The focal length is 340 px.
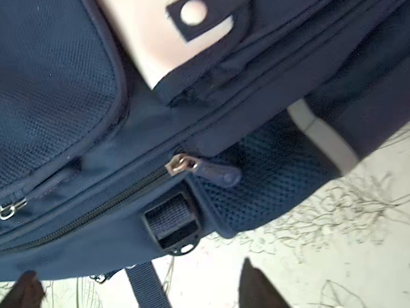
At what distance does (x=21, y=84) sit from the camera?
7.39 inches

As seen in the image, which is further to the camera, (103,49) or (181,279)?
(181,279)

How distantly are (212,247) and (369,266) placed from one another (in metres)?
0.10

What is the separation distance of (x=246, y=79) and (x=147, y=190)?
0.07 meters

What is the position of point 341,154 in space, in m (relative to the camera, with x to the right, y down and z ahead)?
(0.068, -0.002, 0.197)

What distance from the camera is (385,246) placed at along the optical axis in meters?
0.26

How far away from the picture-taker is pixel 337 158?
0.645 ft

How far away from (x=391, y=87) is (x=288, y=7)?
0.214ft

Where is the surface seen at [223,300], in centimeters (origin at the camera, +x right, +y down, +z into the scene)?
(1.0, 9.8, 28.0)

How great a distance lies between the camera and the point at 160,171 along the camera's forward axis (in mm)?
182

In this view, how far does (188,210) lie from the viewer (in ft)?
0.63

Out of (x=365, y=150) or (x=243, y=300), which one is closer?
(x=243, y=300)

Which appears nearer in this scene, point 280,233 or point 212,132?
point 212,132

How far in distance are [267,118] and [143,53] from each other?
0.07 metres

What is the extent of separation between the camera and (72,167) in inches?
7.01

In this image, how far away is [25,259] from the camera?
20.6cm

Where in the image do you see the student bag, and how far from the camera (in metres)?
(187, 35), 0.175 metres

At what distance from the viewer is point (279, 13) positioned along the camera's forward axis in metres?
0.18
